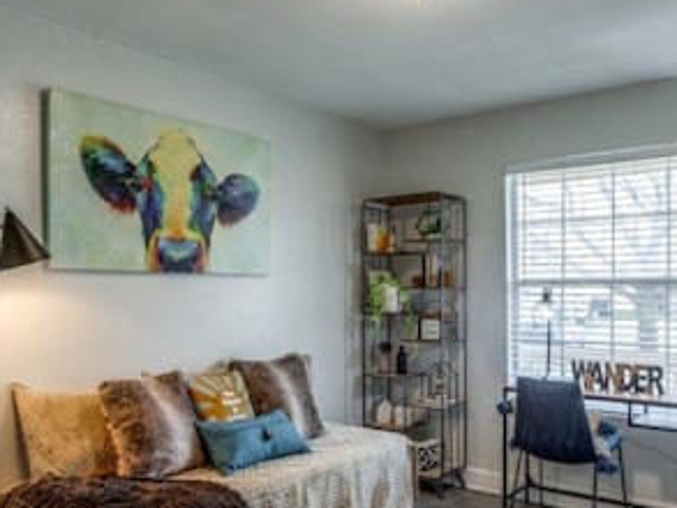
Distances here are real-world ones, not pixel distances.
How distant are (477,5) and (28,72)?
192cm

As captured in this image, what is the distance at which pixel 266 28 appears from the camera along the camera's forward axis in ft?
10.2

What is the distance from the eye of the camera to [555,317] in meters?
4.31

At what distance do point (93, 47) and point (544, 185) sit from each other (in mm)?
2799

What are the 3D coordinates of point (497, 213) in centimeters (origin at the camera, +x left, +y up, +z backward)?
(-102, 26, -450)

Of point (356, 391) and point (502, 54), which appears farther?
point (356, 391)

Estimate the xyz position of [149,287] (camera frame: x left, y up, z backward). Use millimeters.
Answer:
(957, -171, -3317)

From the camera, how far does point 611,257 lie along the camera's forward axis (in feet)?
13.6

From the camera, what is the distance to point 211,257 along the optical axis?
3615 mm

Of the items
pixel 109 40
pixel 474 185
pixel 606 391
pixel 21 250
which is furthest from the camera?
pixel 474 185

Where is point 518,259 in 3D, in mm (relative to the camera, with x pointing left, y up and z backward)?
(-1145, -45, -4457)

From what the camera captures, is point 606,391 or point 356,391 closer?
point 606,391

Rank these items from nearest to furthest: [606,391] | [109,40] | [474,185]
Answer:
[109,40] → [606,391] → [474,185]

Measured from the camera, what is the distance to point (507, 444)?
4.12m

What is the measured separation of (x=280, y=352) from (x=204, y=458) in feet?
3.71

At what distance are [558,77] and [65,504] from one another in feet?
10.7

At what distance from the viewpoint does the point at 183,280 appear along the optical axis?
11.5ft

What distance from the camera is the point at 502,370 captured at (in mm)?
4443

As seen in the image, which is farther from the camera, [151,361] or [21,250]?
[151,361]

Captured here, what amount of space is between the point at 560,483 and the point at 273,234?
2325mm

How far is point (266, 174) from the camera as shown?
4010mm

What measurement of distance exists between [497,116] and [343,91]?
1112 mm

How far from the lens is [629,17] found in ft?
10.0
